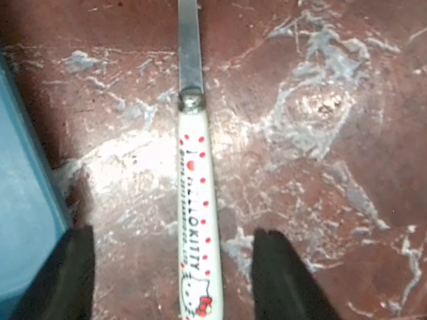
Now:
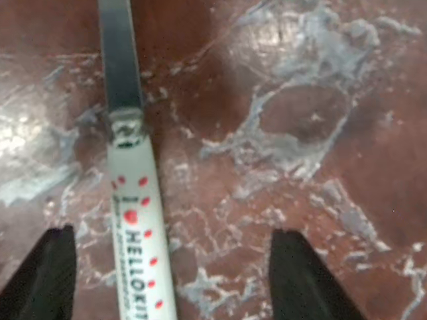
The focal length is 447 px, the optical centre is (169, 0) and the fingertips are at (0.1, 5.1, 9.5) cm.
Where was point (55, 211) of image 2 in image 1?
[137, 165]
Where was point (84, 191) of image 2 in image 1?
[158, 152]
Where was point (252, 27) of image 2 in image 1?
[278, 40]
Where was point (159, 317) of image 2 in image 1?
[207, 251]
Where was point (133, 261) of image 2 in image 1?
[191, 201]
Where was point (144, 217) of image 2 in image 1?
[200, 168]
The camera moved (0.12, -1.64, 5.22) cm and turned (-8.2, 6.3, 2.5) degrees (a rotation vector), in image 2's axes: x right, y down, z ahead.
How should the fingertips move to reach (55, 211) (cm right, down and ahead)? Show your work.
In image 1: (137, 165)
Lens distortion: small
Without the rotation = (137, 165) rotated by (8.2, -6.3, -2.5) degrees = (95, 99)
Shift in y = 99 - 211 = -112 px
Pixels from centre = 99 - 0 = 99 px
Depth = (focal length · move down - pixels from centre · move ahead) / shift = (447 · (-1.64) - 99 · 5.22) / (-112) = (-733.08 - 516.78) / (-112) = -1249.86 / (-112) = 11.2 cm
Right of the camera ≈ -2.9 cm
Down from the camera ≈ 5.0 cm
Offset = (right, down, depth) - fingertips = (-2.9, 5.0, 11.2) - (0.1, 5.1, 9.5) = (-3.0, -0.1, 1.7) cm
Would closing now pinch that exact spot? no
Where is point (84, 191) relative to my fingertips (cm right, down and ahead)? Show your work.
In image 1: (158, 152)
Lens distortion: small
Without the rotation = (158, 152) rotated by (8.2, -6.3, -2.5) degrees = (115, 86)
Shift in y = 86 - 191 = -105 px
Pixels from centre = 86 - 0 = 86 px
Depth = (focal length · move down - pixels from centre · move ahead) / shift = (447 · (-1.64) - 86 · 5.22) / (-105) = (-733.08 - 448.92) / (-105) = -1182 / (-105) = 11.3 cm
Right of the camera ≈ -2.1 cm
Down from the camera ≈ 4.5 cm
Offset = (right, down, depth) - fingertips = (-2.1, 4.5, 11.3) - (0.1, 5.1, 9.5) = (-2.2, -0.6, 1.8) cm
Would closing now pinch that exact spot? no
